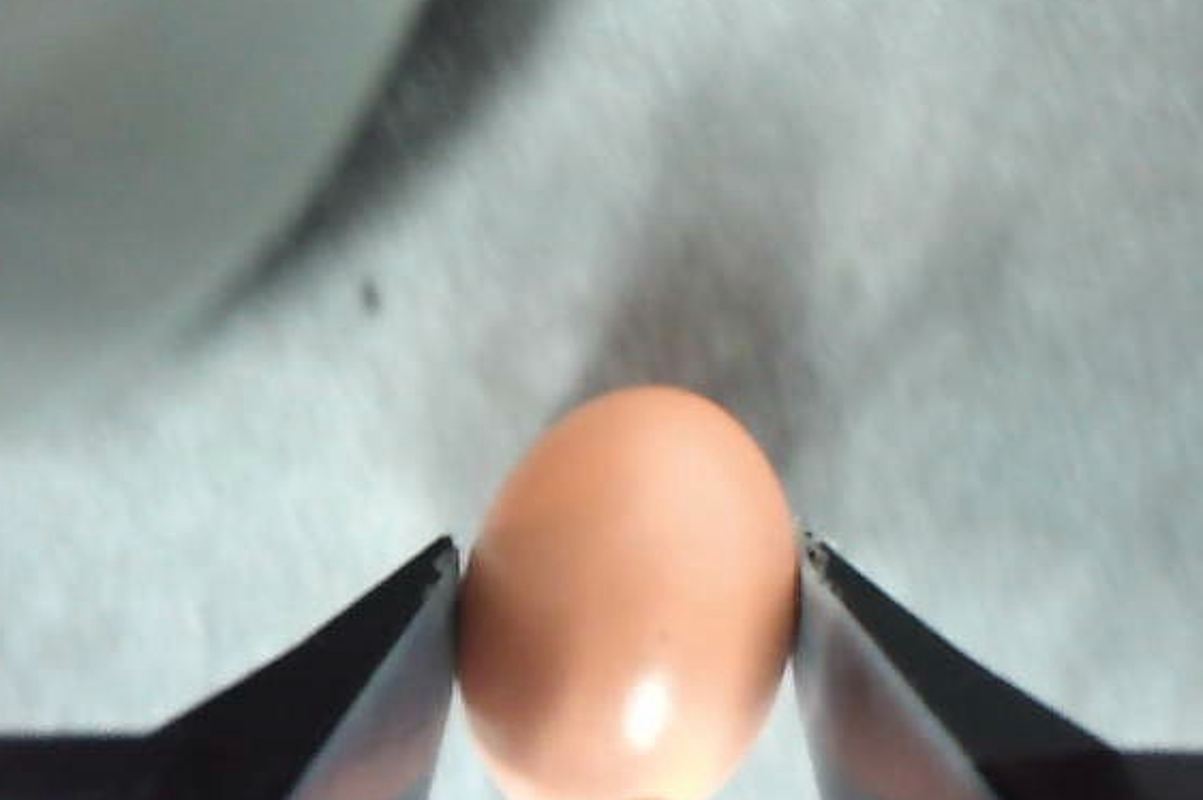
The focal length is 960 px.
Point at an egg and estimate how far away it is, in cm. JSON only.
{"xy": [628, 593], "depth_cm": 10.5}
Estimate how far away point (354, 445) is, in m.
0.15
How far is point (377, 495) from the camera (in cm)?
14.8
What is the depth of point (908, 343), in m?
0.14
